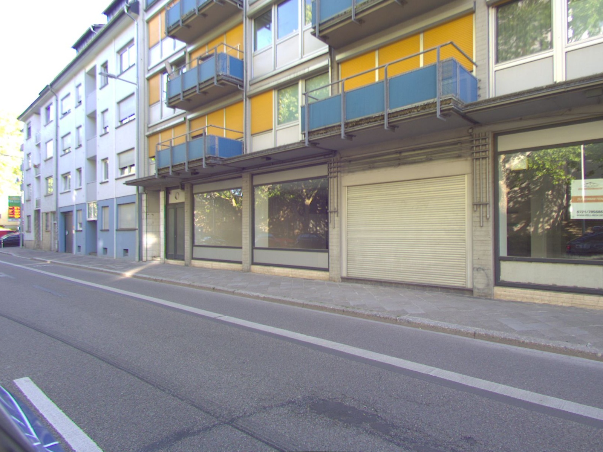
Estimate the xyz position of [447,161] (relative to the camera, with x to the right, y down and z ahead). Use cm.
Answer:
(328, -140, 828)

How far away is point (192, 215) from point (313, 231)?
759 cm

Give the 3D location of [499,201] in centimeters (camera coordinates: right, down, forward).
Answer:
(406, -48, 750)

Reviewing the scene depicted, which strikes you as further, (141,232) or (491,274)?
(141,232)

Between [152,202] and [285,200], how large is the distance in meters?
6.58

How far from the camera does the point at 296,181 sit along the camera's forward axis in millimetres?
11689

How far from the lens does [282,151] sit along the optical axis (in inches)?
416

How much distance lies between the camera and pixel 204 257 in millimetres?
15277

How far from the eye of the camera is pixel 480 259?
7.68 meters

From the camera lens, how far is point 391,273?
30.3 ft

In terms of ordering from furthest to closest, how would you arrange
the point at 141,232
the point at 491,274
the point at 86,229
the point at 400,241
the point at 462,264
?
the point at 86,229 > the point at 141,232 > the point at 400,241 > the point at 462,264 > the point at 491,274

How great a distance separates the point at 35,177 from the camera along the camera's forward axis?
1385 inches

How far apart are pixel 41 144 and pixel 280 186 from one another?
30.1 meters

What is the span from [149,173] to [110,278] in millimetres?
6333

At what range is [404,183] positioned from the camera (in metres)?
8.99

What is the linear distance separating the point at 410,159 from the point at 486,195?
1.92 m

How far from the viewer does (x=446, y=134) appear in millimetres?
8241

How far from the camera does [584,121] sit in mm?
6570

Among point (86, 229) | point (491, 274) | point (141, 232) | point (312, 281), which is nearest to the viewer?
point (491, 274)

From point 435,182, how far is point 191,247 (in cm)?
1090

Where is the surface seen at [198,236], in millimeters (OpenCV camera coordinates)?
(-4337, 447, 16133)

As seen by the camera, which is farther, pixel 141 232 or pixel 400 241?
pixel 141 232
